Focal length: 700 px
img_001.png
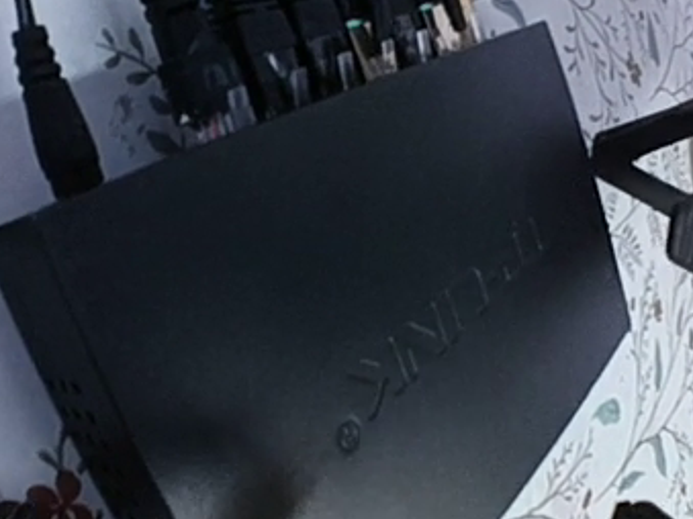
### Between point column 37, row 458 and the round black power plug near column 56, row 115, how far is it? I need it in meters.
0.054

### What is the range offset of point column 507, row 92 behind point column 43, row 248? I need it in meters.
0.083

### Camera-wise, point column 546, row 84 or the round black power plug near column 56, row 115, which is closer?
round black power plug near column 56, row 115

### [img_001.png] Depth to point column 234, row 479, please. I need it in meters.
0.098

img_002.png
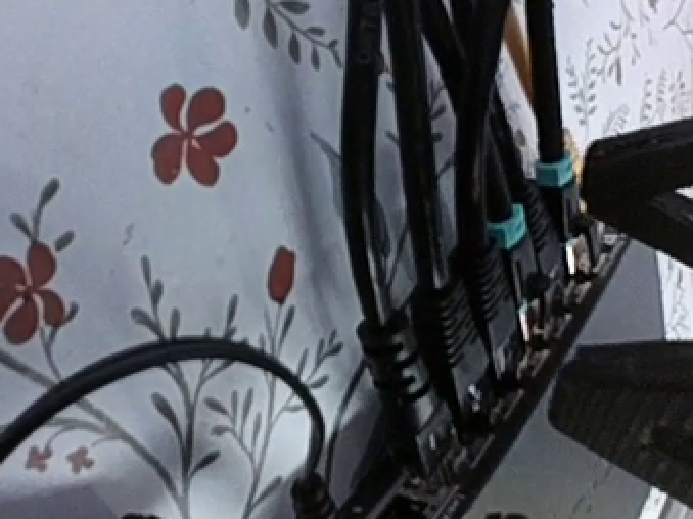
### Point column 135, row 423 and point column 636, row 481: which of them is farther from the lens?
point column 636, row 481

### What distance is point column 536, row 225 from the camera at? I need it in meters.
0.157

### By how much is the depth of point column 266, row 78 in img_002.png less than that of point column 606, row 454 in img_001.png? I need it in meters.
0.134

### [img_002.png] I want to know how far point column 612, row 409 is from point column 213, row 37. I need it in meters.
0.089

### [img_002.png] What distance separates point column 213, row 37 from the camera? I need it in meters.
0.105

